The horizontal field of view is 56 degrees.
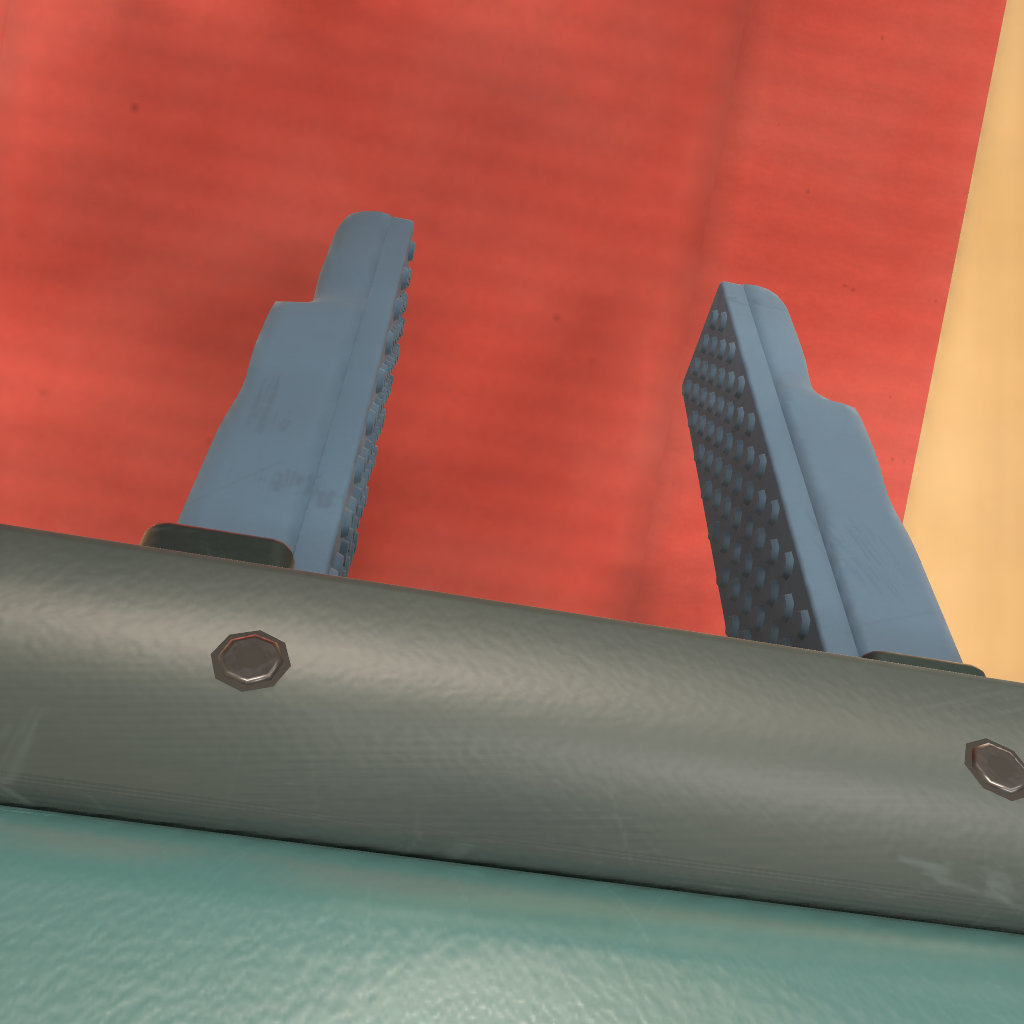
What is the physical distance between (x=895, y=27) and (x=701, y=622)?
0.13m

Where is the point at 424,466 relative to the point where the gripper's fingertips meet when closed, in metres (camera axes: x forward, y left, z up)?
(0.046, 0.024, -0.022)

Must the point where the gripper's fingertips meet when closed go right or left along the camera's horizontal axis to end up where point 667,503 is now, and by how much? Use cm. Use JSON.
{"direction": "right", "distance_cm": 2.5}

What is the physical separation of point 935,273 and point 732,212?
4.4 centimetres

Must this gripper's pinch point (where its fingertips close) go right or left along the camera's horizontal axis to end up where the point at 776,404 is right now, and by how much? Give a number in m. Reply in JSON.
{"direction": "right", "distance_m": 0.026}

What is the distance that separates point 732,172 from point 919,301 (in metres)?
0.05

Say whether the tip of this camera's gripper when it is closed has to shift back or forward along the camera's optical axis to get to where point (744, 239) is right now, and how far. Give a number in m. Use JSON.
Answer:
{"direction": "forward", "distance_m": 0.047}

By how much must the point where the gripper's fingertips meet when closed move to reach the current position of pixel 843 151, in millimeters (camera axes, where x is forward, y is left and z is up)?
(47, -61, 42)

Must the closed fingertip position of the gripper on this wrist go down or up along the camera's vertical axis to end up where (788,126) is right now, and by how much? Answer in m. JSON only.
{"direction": "up", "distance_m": 0.046}

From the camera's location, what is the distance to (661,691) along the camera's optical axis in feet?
0.21

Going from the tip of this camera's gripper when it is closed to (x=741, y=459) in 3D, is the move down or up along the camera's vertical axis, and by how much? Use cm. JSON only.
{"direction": "down", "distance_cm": 2.5}

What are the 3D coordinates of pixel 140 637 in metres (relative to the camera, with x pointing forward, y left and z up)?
(0.060, 0.023, -0.008)

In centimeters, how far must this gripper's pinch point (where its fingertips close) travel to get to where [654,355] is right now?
5.2

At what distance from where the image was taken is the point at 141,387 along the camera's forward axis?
0.19 metres

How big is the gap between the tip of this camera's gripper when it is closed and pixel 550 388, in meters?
0.05

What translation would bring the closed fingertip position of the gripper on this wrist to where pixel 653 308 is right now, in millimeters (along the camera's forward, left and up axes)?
(47, -22, 10)

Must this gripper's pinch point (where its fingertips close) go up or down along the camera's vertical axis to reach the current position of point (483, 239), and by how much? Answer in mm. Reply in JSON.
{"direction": "up", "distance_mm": 23}

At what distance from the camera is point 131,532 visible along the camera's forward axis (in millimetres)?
193

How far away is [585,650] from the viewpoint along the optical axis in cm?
6.6

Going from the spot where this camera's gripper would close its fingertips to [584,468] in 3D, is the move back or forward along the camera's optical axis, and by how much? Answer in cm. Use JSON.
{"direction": "forward", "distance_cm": 4.8}
